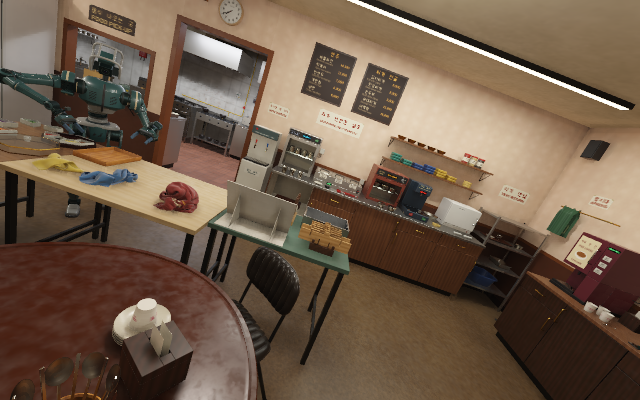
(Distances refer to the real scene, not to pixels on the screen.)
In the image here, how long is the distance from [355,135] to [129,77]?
21.493ft

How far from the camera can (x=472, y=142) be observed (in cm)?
344.7

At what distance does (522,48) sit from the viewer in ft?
7.01

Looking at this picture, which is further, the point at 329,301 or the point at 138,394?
the point at 329,301

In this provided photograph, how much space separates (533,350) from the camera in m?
2.48

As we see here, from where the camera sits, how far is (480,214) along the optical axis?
3359 mm

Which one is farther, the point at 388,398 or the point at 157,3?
the point at 157,3

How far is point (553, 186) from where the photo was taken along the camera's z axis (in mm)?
3542

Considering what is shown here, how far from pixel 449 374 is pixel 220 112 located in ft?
22.70

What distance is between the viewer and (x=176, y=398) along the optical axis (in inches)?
27.09

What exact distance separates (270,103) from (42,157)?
2384 millimetres

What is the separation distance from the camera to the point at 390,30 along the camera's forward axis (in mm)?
2701

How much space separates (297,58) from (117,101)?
2043 mm

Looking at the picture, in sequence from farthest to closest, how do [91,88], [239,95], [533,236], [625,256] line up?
[239,95], [533,236], [625,256], [91,88]

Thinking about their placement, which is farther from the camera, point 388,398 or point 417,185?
point 417,185

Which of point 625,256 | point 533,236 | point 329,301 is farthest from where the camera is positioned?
point 533,236

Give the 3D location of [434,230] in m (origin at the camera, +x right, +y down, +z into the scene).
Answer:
(1.404, 0.374, 3.162)

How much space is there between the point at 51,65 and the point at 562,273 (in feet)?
22.61

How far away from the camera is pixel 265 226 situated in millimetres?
1694

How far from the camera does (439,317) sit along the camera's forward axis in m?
2.94

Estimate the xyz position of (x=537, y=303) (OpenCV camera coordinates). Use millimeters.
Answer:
(2184, 1039, 2589)

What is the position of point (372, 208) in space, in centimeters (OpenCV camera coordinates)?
(64.1, 10.4, 314.6)

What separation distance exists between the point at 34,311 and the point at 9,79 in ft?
6.16
